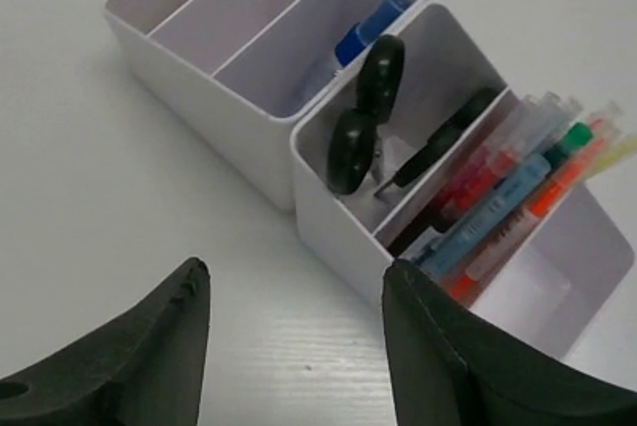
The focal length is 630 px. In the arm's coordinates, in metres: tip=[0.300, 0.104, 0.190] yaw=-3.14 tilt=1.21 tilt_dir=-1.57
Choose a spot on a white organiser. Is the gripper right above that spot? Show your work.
White organiser: at (223, 24)
Going straight down, the gripper lands at: (299, 358)
Gap right in the picture ≈ -0.041 m
Gap up in the picture ≈ 0.169 m
Picture right, in the arm's axes = (cos(yaw), sin(yaw)) = (cos(-3.14), sin(-3.14)) = (-1.000, -0.002)
Picture up, in the arm's axes = (-sin(yaw), cos(yaw)) = (0.002, -1.000)
Move = gap right × picture right + gap up × picture up = -0.041 × (-1.000, -0.002) + 0.169 × (0.002, -1.000) = (0.041, -0.169) m
Target = tip + move = (0.300, 0.104) + (0.041, -0.169) = (0.341, -0.065) m
Length of the move = √(0.041² + (-0.169)²) = 0.174 m
Lined up (within 0.02 m)? 0.174 ≥ 0.02, so no
